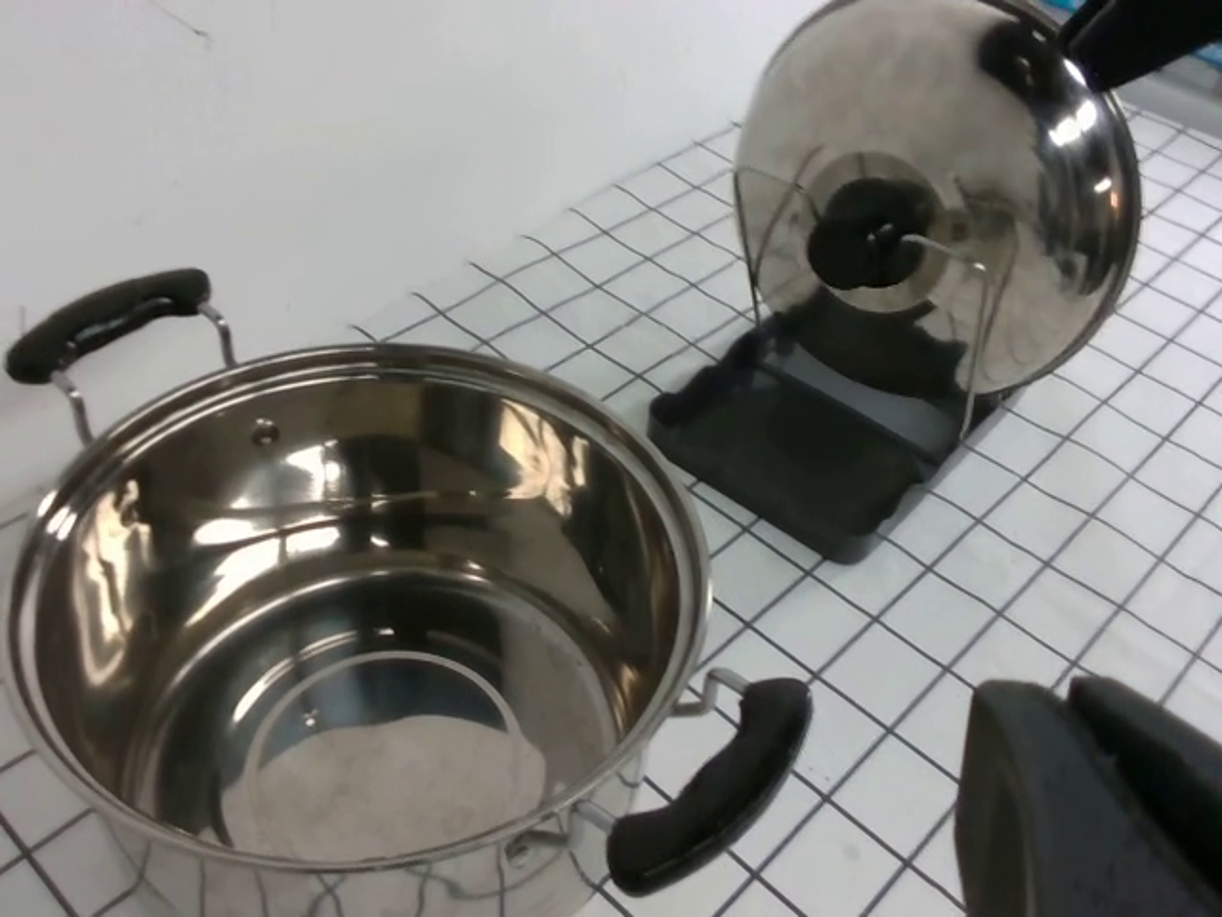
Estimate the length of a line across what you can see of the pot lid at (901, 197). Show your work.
Actual span ~ 19.0 cm
Opposite edges: (739, 197), (1138, 197)
Span in the image = 1138 - 739 = 399 px
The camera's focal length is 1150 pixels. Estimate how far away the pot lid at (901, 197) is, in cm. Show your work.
Distance = focal length * actual span / span in the image = 1150 * 19.0 / 399 = 54.8 cm
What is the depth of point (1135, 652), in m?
0.56
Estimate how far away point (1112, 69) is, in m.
0.45
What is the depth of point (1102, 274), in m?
0.52
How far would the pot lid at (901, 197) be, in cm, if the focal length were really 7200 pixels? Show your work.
Distance = focal length * actual span / span in the image = 7200 * 19.0 / 399 = 342.9 cm
